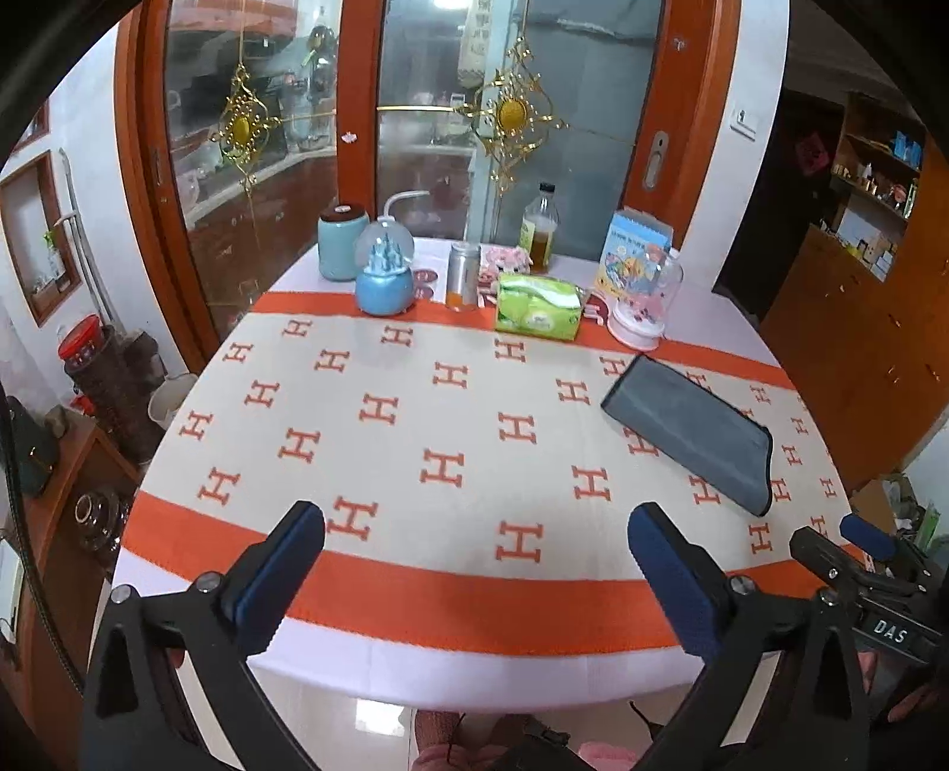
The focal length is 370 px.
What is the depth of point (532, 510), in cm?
37.7
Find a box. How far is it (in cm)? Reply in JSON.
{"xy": [637, 239], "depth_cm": 61.5}
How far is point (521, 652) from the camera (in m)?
0.274
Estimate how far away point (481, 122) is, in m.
0.634
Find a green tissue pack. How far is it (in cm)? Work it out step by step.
Position in the image: (541, 306)
Edges: (497, 300), (581, 312)
Size in the image = √((581 − 497)² + (312 − 300)²) = 85 px
Real size ≈ 13.3 cm
Distance = focal length × real size ÷ size in the image = 370 × 13.3 ÷ 85 = 57.9 cm
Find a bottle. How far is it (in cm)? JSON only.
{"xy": [541, 217], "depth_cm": 65.5}
